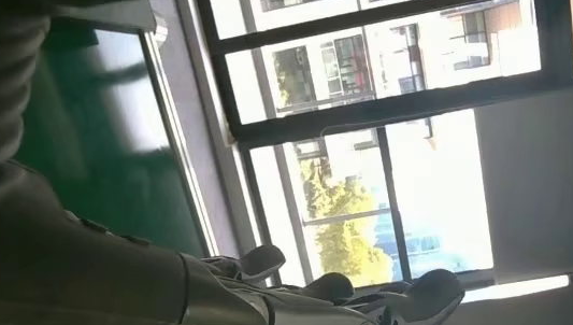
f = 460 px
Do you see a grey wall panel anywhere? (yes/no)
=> yes
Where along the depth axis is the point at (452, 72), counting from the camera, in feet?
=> about 5.7 feet
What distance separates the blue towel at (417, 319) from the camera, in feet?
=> blue towel not visible
